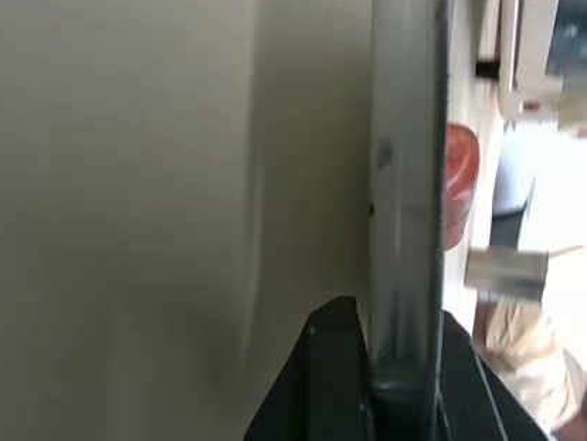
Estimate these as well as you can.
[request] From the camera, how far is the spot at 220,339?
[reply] Roughly 9.1 cm.
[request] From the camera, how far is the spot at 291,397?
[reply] Roughly 6.9 cm.
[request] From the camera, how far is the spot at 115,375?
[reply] Roughly 7.5 cm.
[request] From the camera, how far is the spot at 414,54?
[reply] Roughly 6.0 cm.
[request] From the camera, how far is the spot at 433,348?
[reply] Roughly 6.1 cm.
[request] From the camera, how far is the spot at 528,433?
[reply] Roughly 6.3 cm.
